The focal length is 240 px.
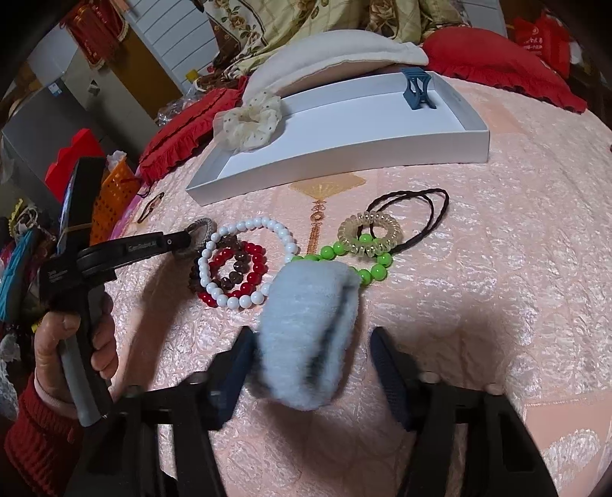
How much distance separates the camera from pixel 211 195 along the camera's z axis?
25.8 centimetres

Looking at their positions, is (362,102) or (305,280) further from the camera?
(362,102)

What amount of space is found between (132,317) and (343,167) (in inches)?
11.65

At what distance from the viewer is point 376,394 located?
10.8cm

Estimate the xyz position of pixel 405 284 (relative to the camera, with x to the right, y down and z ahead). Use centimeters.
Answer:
(5.8, 0.7, 13.2)

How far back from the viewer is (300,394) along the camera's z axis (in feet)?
0.303

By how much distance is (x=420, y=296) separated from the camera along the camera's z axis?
0.408ft

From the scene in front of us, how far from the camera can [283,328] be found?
10.5cm

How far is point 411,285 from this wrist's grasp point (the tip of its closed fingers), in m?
0.066

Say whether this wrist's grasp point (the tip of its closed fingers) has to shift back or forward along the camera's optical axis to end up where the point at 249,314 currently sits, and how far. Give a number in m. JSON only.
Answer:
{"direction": "forward", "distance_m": 0.036}

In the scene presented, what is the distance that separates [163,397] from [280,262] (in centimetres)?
12.9

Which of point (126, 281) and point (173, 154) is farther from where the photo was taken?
point (173, 154)

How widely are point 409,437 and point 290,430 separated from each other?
6.6 centimetres

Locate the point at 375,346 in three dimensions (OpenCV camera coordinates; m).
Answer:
(0.031, 0.035, 0.104)

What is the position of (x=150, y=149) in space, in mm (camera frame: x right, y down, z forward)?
(-394, -306, 431)

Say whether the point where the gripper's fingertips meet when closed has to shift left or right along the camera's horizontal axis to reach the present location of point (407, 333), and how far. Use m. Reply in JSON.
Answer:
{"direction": "right", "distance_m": 0.053}

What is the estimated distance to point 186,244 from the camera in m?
0.233

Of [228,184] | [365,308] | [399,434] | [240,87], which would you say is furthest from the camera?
[240,87]

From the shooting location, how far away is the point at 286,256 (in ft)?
0.573

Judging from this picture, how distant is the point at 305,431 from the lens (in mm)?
110

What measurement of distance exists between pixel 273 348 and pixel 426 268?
0.099 meters

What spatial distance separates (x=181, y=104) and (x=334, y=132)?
3.373 feet

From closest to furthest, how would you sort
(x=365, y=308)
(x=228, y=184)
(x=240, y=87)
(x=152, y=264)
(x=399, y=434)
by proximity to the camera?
(x=399, y=434) → (x=365, y=308) → (x=228, y=184) → (x=152, y=264) → (x=240, y=87)

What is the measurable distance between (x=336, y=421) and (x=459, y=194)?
0.175m

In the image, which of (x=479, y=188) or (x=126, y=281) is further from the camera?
(x=126, y=281)

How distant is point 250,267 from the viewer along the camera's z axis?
0.186 meters

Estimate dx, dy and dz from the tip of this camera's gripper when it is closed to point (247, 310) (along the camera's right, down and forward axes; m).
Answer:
(-0.046, -0.008, 0.038)
